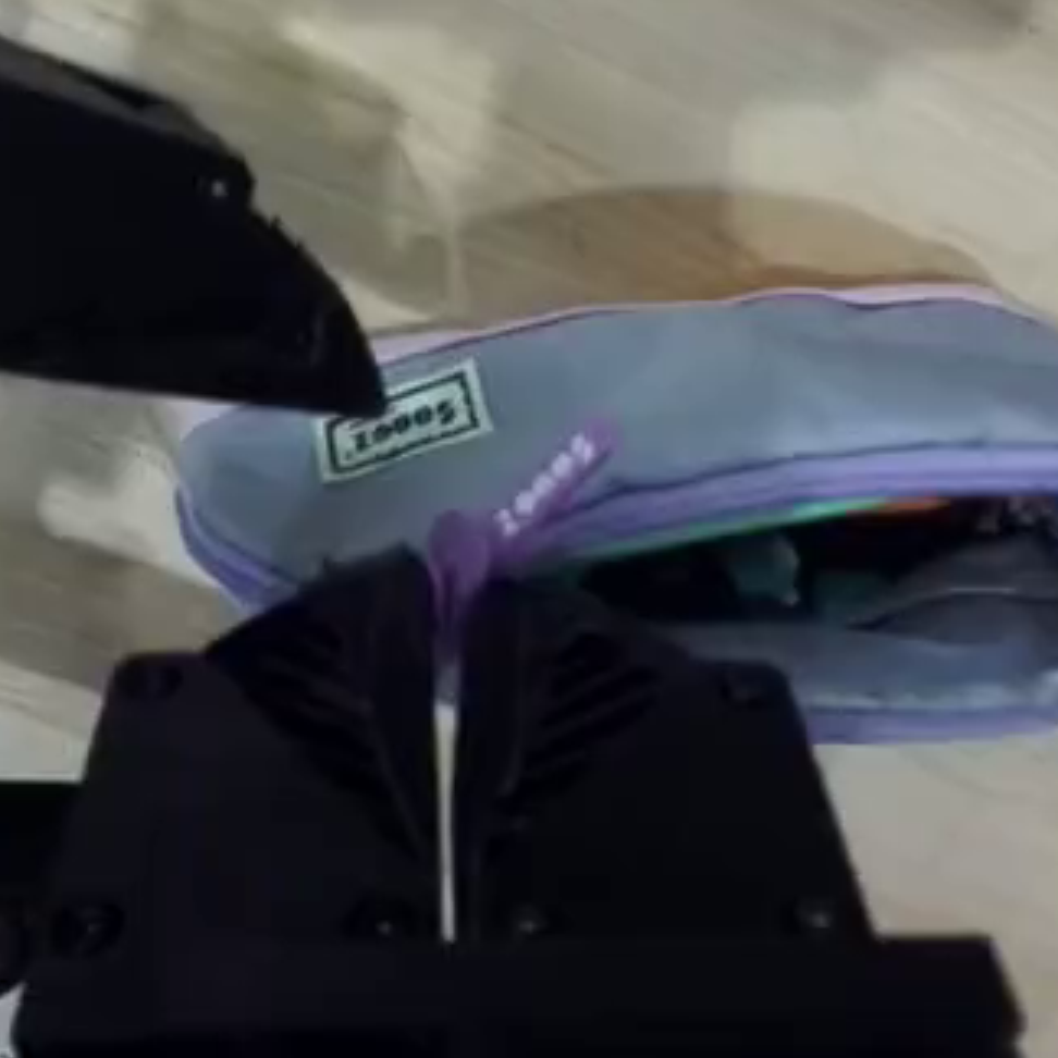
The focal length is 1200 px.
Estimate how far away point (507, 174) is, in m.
0.30
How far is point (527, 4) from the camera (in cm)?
28.6
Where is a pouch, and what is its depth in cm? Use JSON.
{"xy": [837, 475], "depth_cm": 20.4}
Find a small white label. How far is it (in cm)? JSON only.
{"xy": [439, 413], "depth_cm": 23.2}
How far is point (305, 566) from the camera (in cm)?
22.0
